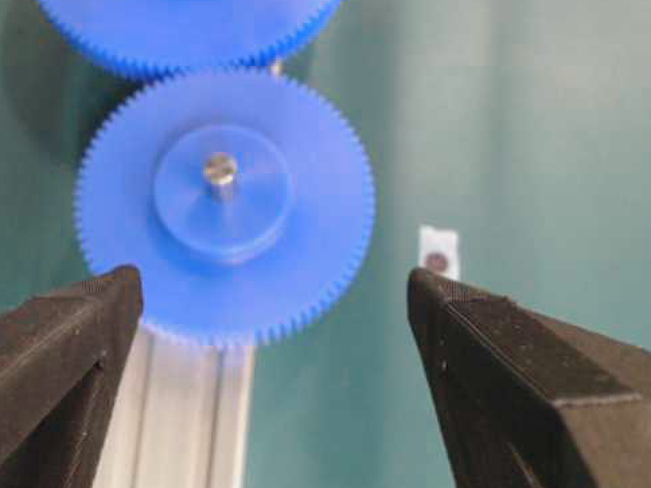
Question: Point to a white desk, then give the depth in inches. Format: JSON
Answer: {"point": null, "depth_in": null}

Question: Compute the depth of the shaft at (221, 175) in camera coordinates. (Unit: inches) No need to be exact. Format: JSON
Answer: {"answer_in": 13}

